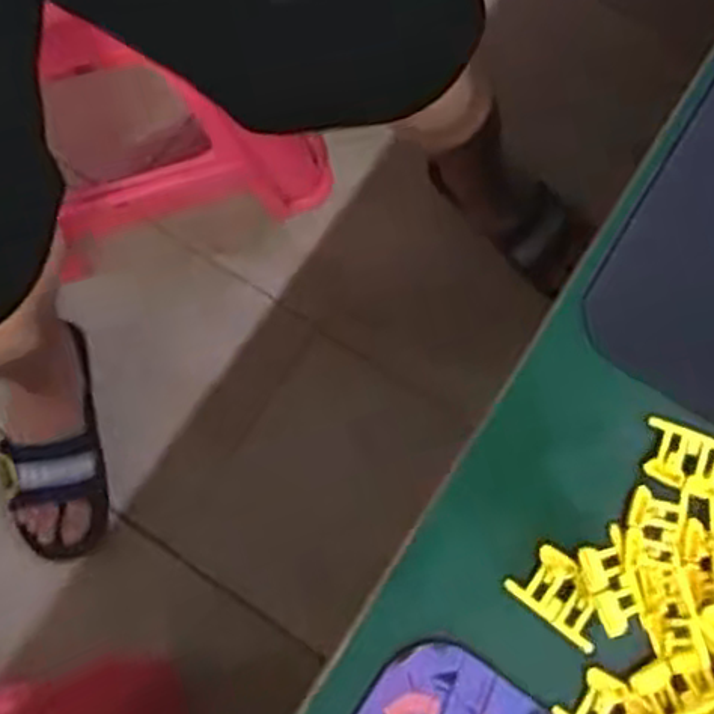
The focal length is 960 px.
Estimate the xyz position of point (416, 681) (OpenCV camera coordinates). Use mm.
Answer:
(28, 133, 437)

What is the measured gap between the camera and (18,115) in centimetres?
68.1

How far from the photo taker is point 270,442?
44.94 inches

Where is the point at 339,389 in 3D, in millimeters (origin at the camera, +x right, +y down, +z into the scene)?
(-17, 33, 1167)

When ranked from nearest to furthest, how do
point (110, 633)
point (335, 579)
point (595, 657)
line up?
point (595, 657) < point (335, 579) < point (110, 633)

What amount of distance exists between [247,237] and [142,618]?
45.1cm

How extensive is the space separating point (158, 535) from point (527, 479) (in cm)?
85.6

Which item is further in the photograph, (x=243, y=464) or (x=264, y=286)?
(x=264, y=286)

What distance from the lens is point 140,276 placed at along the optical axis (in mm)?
1269

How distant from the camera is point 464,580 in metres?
0.45

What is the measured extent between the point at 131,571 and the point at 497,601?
2.781 ft

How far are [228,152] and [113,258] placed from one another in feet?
0.80

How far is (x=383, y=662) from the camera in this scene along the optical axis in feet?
1.46

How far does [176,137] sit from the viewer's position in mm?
1366

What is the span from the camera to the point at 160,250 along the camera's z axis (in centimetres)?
127.1

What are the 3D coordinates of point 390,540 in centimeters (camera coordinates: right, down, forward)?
(4.1, 18.7, 107.1)

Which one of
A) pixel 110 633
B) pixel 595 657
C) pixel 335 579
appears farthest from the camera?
pixel 110 633

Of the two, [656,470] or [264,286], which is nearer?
[656,470]

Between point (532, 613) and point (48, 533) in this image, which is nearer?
point (532, 613)

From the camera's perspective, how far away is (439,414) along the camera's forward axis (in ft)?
3.68

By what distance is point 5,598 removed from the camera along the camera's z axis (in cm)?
120.8

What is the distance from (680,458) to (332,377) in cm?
76.5
